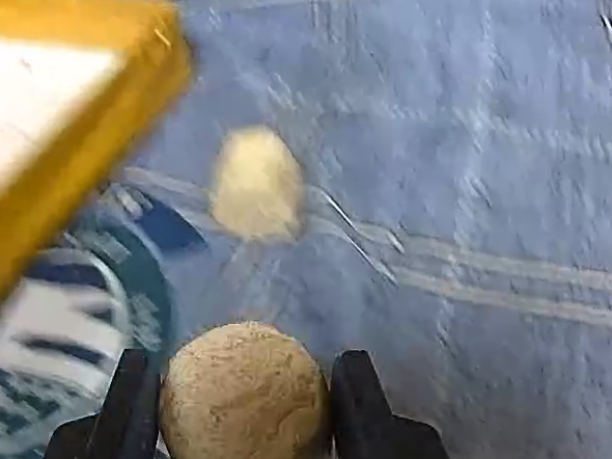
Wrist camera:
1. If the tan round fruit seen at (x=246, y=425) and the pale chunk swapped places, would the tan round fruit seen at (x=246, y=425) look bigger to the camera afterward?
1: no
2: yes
1
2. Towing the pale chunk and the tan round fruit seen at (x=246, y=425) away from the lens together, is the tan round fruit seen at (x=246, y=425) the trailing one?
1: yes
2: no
1
